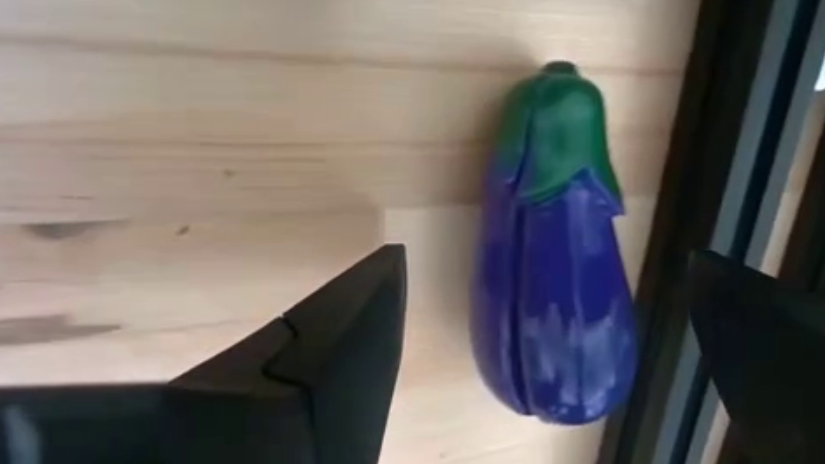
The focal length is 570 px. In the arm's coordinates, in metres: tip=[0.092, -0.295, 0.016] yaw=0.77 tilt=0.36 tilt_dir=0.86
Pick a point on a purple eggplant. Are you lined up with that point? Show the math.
Purple eggplant: pixel (557, 277)
Where the gripper would land: (533, 263)
Offset right in the picture ≈ 0.004 m
Offset up in the picture ≈ -0.003 m
Picture right, in the arm's axes = (cos(yaw), sin(yaw)) = (cos(0.77), sin(0.77)) = (0.718, 0.696)
Picture up, in the arm's axes = (-sin(yaw), cos(yaw)) = (-0.696, 0.718)
Move = offset right × picture right + offset up × picture up = 0.004 × (0.718, 0.696) + (-0.003) × (-0.696, 0.718) = (0.005, 0.001) m
Goal = tip + move = (0.092, -0.295) + (0.005, 0.001) = (0.097, -0.294) m
Length of the move = √(0.005² + 0.001²) = 0.005 m
Lined up (within 0.02 m)? 0.005 < 0.02, so yes
